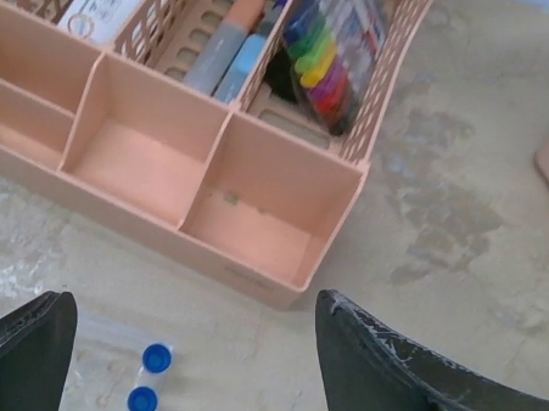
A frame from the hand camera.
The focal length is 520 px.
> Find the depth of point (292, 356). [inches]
13.0 inches
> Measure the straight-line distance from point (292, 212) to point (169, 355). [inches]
4.9 inches
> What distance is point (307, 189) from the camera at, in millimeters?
328 millimeters
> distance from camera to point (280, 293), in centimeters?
31.7 centimeters
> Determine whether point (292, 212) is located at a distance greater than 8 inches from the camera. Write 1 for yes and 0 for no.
1
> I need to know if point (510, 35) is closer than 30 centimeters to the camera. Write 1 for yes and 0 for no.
0
